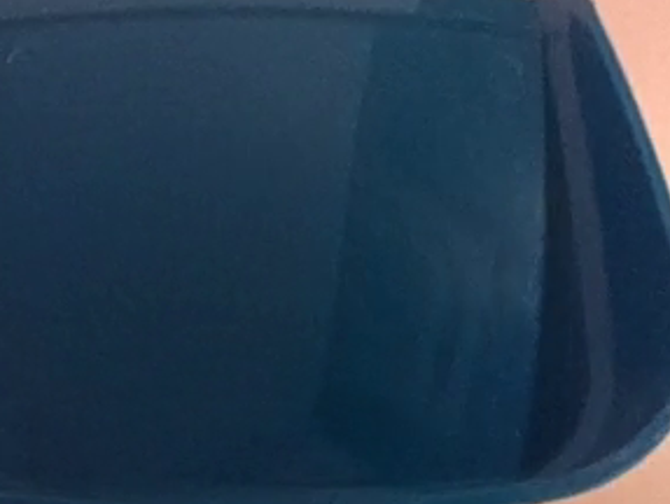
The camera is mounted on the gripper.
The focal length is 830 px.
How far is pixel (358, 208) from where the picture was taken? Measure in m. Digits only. 0.128
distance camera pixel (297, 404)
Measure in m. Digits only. 0.115
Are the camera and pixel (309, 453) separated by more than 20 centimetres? No
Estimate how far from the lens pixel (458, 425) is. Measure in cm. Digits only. 11.6
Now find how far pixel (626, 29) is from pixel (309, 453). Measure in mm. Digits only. 697
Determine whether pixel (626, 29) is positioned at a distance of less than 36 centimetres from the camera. No
